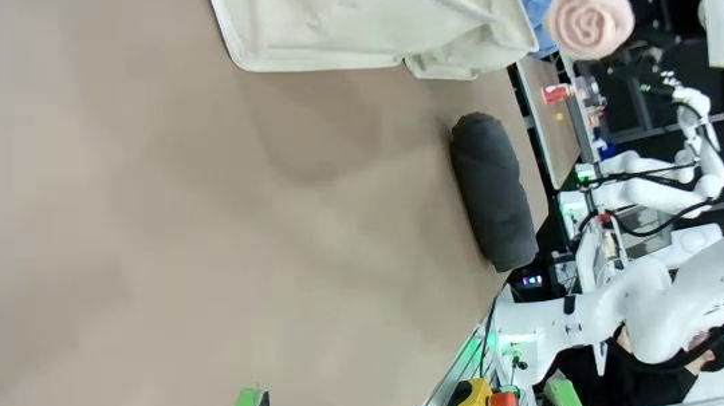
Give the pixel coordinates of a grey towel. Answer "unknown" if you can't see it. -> (495, 189)
